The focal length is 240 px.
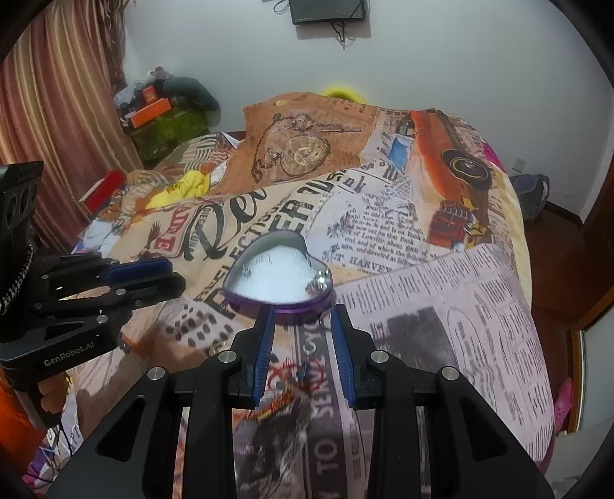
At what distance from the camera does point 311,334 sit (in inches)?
8.13

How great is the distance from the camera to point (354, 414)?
133 millimetres

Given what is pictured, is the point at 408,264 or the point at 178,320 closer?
the point at 178,320

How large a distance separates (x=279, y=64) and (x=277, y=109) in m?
0.902

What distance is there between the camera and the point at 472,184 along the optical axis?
1.430ft

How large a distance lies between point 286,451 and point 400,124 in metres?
0.797

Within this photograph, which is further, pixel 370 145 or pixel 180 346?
pixel 370 145

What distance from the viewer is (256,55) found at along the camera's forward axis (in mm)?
1075

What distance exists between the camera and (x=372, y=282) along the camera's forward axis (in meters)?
0.237

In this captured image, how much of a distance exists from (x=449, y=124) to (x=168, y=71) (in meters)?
1.954

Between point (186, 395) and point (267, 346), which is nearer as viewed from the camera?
point (186, 395)

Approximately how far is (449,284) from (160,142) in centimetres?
172.6

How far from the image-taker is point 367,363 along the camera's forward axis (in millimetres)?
73

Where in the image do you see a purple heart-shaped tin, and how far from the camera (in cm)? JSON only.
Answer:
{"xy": [246, 299], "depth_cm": 20.1}

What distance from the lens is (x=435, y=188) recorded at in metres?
0.450

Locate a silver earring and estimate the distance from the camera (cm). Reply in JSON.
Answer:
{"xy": [317, 285], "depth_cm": 21.3}

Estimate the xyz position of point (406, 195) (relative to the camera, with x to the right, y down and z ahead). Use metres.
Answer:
(0.188, -0.102, 0.375)

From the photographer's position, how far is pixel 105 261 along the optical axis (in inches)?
5.35

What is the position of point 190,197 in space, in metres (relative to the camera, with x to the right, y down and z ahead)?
(-0.293, -0.154, 0.584)
